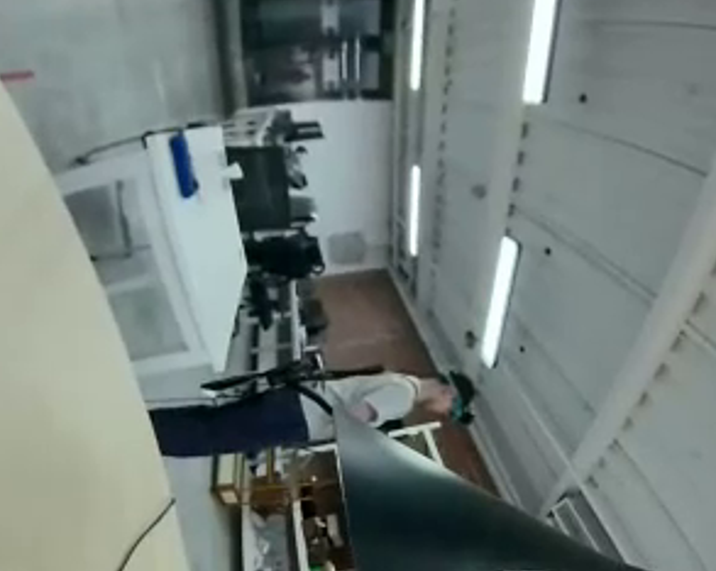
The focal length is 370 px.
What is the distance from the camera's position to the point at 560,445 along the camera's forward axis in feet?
8.555

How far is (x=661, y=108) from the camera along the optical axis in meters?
1.618

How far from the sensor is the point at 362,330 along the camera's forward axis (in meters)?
5.271

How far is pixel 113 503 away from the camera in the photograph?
1.261 ft

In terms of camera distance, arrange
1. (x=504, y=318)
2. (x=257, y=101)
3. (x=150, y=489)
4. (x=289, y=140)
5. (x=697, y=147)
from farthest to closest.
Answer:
(x=257, y=101), (x=289, y=140), (x=504, y=318), (x=697, y=147), (x=150, y=489)

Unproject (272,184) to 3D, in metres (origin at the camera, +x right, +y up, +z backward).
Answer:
(-0.506, 0.607, -2.281)

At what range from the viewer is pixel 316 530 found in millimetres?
2429

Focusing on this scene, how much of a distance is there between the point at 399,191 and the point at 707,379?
487.6cm

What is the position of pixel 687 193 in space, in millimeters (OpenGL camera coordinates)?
(1626, 590, -1498)

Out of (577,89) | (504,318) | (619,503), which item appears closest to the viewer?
(619,503)

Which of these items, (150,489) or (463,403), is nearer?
(150,489)

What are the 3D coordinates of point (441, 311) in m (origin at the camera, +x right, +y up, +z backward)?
(1.190, -0.346, -5.280)

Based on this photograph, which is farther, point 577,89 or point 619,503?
point 577,89

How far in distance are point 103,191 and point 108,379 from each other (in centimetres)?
172.3

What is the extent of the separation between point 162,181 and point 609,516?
3174mm

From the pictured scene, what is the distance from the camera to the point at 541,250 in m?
2.891

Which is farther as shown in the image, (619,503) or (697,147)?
(619,503)

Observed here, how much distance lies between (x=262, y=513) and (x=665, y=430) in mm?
3066

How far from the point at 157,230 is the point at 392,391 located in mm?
1028

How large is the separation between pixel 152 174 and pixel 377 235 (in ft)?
17.186

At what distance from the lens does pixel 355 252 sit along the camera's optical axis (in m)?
5.885

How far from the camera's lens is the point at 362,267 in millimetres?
5965

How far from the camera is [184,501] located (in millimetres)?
1955
